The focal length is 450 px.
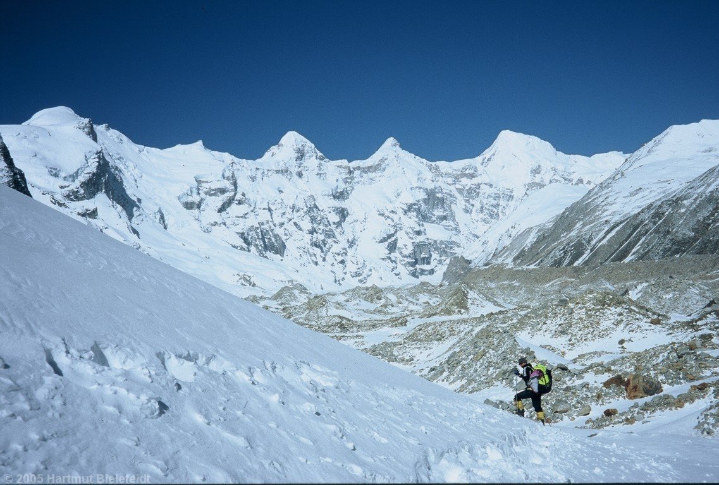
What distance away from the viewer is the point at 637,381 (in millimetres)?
13203

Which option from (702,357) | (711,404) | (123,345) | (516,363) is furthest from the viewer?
(516,363)

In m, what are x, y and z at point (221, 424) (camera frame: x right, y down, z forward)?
(-1.50, 1.98, 4.86)

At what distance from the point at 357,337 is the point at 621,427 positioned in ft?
116

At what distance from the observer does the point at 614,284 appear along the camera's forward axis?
209ft

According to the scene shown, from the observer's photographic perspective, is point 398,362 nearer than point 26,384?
No

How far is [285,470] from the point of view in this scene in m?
4.46

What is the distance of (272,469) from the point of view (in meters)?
4.40

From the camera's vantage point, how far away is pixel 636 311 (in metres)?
24.0

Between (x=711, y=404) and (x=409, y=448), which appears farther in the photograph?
(x=711, y=404)

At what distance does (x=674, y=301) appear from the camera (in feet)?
124

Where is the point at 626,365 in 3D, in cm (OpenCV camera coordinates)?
(940, 432, 1574)

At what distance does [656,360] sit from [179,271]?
1527cm

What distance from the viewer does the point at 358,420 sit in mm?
6535

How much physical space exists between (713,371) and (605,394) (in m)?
3.04

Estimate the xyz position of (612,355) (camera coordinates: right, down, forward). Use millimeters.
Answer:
(10991, 4905, 19469)

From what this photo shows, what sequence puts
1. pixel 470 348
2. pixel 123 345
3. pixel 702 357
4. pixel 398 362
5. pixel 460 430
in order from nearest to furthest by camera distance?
pixel 123 345 → pixel 460 430 → pixel 702 357 → pixel 470 348 → pixel 398 362

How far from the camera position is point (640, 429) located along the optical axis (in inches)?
430

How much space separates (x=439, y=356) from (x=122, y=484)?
1081 inches

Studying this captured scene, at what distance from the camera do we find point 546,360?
1866 cm

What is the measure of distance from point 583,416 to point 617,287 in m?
54.1

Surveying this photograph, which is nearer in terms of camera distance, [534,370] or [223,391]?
[223,391]

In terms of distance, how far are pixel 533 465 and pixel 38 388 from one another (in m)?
6.53
